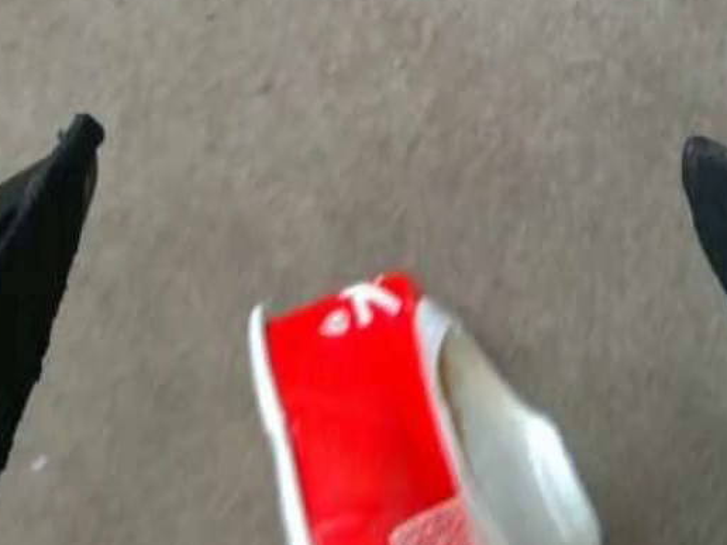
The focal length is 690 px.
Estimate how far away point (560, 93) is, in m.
0.295
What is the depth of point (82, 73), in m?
0.311
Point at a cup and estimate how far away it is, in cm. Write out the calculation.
Pixel: (382, 454)
Endpoints: (277, 483), (556, 426)
Size in pixels = √((556 − 277)² + (483 − 426)²) = 285 px
Physical size ≈ 8.8 cm
Distance = focal length × physical size / size in pixels = 690 × 8.8 / 285 = 21.3 cm
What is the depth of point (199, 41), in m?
0.316
